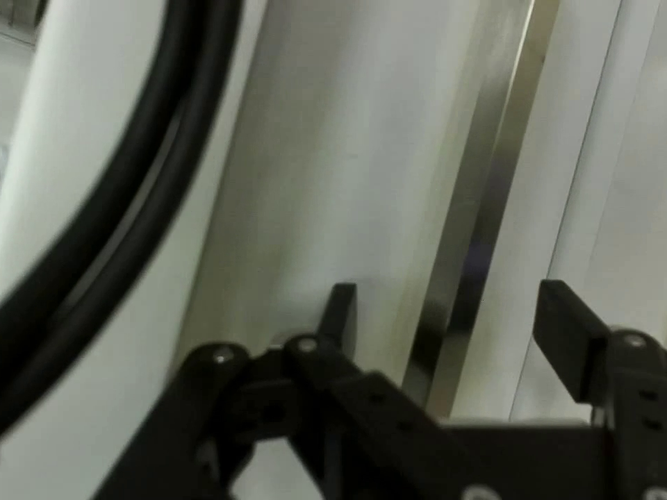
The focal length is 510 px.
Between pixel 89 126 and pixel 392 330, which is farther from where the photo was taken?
pixel 392 330

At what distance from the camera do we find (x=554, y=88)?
0.200 metres

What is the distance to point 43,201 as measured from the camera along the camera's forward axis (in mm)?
96

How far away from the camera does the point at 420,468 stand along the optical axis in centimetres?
7.4

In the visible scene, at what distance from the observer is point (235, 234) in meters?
0.142

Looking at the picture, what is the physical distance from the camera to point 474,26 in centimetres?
17.2

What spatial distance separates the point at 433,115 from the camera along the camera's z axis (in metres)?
0.169

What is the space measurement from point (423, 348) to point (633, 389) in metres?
0.083

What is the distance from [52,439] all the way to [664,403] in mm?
120

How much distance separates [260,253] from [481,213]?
0.074 meters

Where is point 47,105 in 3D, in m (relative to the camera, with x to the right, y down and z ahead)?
(-0.052, -0.026, 0.095)

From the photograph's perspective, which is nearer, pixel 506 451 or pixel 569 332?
pixel 506 451

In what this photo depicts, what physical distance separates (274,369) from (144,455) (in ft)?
0.124

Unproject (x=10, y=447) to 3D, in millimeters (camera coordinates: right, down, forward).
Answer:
(-64, 39, 103)

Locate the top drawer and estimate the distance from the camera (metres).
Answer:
[347, 180], 0.157 metres

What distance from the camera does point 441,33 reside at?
0.166 meters

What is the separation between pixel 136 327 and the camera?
0.113 m

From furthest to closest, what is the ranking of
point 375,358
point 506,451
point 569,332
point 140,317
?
1. point 375,358
2. point 569,332
3. point 140,317
4. point 506,451
